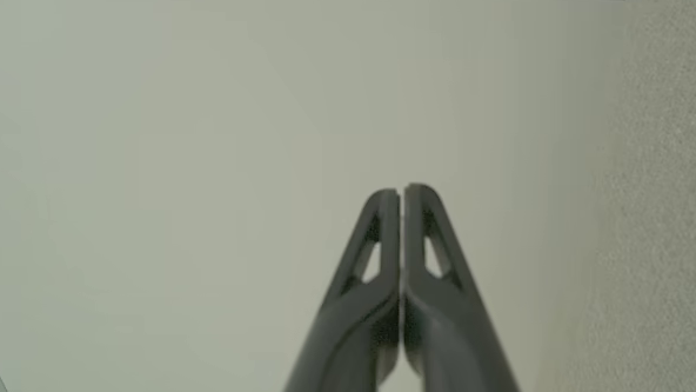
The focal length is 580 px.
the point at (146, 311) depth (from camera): 982 mm
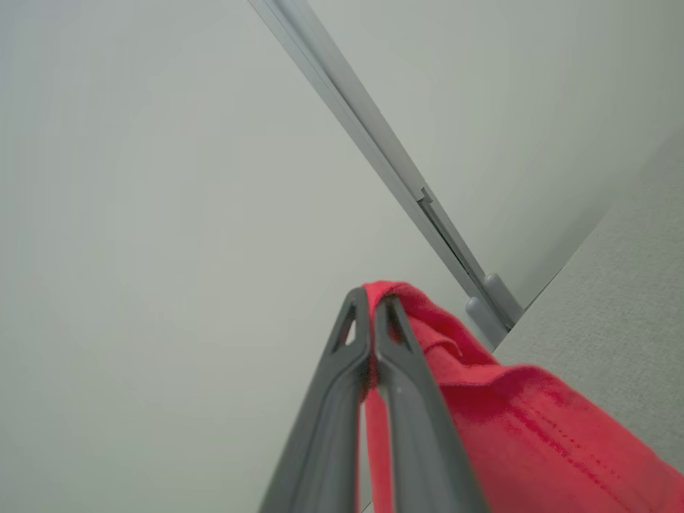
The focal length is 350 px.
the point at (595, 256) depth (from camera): 457 mm
